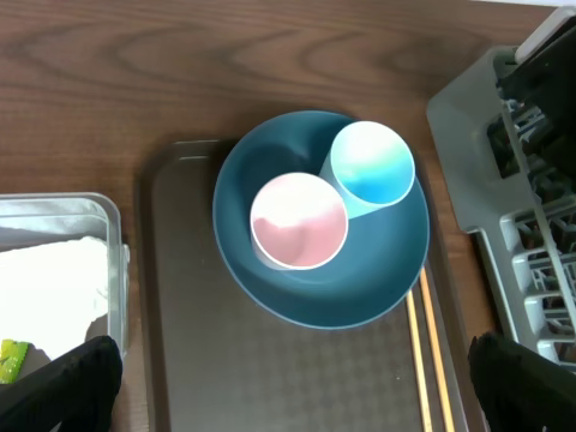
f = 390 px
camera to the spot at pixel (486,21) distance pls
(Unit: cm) 53.1 centimetres
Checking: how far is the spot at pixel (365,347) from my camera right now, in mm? 371 millimetres
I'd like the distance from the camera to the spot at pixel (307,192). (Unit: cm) 31.7 centimetres
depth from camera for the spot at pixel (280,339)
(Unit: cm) 35.7 centimetres
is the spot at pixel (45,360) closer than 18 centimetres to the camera No
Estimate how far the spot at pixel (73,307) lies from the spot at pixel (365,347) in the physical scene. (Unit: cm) 25.7 centimetres
